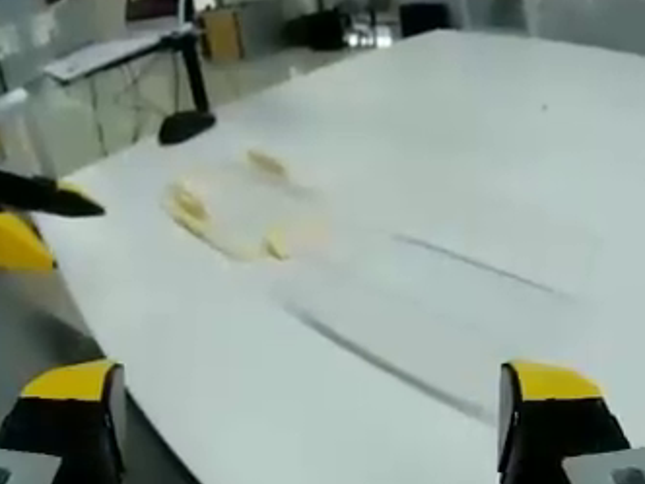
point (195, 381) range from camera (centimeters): 24
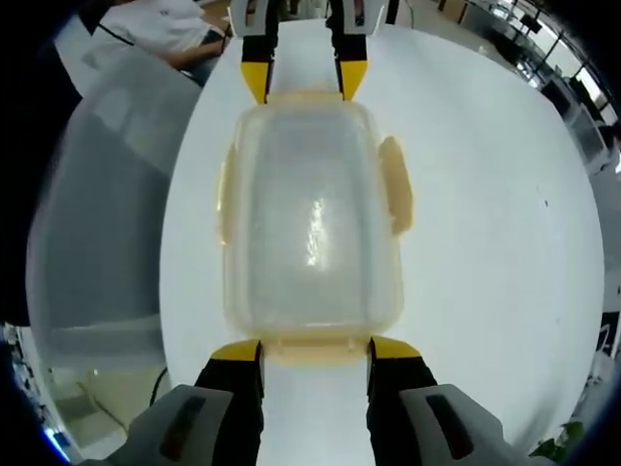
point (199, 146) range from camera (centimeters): 24
